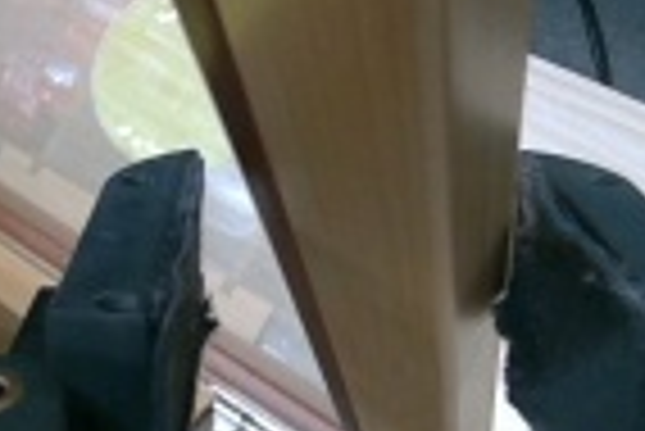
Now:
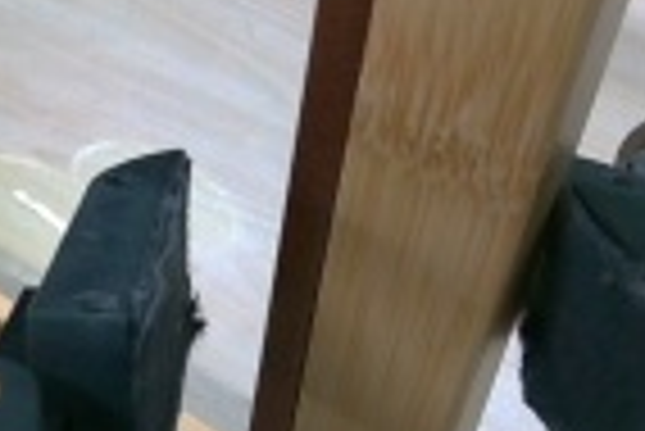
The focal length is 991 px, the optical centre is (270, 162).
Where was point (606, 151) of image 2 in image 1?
hidden
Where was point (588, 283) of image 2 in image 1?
on the gripper
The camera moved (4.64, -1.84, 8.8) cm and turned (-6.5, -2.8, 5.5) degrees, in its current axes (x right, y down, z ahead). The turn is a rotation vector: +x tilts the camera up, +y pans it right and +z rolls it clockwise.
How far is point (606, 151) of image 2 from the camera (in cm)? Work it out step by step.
Match in image 1: hidden, so can't triangulate
Estimated depth ≈ 28.1 cm
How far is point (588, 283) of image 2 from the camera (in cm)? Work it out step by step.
Match in image 1: it moves with the camera, so can't triangulate
Estimated depth ≈ 8.1 cm
